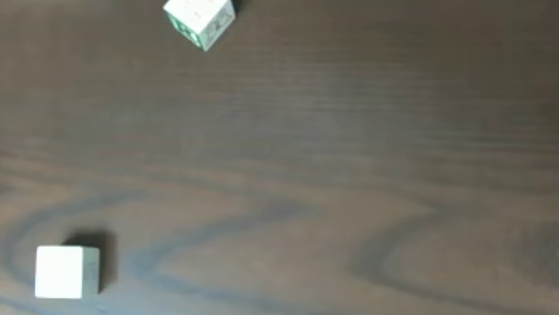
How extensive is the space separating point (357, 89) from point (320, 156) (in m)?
0.047

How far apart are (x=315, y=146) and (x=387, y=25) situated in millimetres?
87

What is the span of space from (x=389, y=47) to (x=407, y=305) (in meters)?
0.156

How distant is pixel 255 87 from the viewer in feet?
1.149

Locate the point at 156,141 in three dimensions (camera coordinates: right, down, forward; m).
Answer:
(-0.080, -0.010, 0.346)

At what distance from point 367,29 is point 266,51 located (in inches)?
2.49

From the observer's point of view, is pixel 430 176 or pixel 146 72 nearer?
pixel 430 176

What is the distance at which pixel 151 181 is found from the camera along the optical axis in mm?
341

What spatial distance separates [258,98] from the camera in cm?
34.9

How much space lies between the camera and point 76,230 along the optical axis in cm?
33.7

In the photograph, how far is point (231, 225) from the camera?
1.093 ft

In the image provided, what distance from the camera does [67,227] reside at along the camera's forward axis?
33.7 cm

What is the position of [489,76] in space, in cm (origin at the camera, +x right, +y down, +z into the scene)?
(12.3, -4.7, 34.5)

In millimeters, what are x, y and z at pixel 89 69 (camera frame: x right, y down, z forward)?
(-128, -59, 358)

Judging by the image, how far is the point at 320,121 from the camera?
344 millimetres

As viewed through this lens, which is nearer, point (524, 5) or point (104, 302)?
point (104, 302)

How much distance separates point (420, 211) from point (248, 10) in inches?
6.54

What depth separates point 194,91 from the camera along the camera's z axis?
13.84 inches

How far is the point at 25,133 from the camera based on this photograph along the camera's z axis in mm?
351

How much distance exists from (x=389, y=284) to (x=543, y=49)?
165 mm
